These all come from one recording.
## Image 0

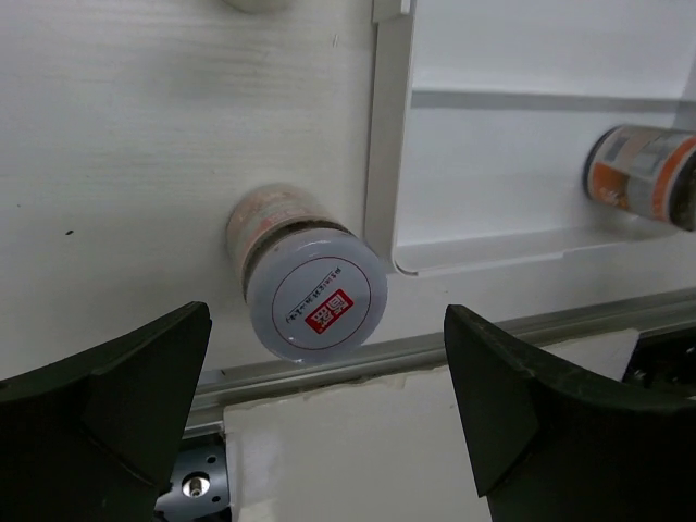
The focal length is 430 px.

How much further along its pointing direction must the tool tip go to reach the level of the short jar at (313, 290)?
0.023 meters
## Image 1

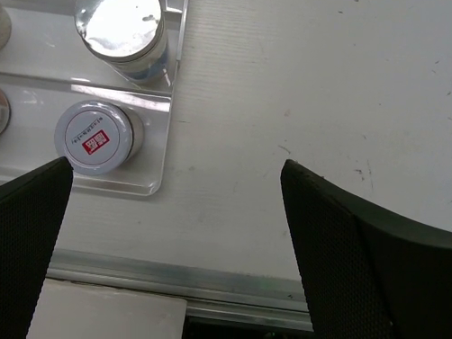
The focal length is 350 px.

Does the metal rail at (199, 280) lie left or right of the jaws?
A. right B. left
A
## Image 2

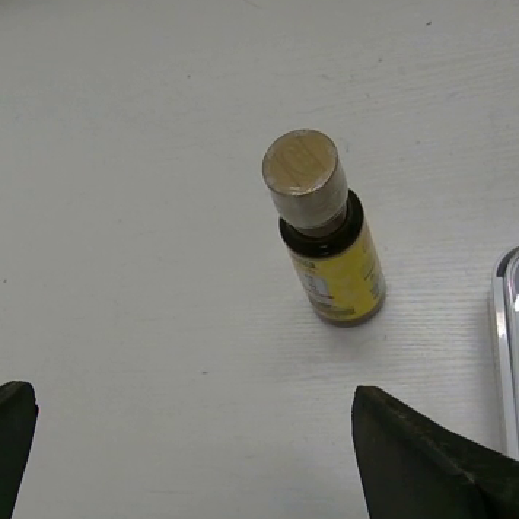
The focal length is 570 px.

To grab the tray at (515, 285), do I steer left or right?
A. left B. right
B
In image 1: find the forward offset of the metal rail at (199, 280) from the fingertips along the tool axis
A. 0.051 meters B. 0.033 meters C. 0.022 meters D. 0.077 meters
B
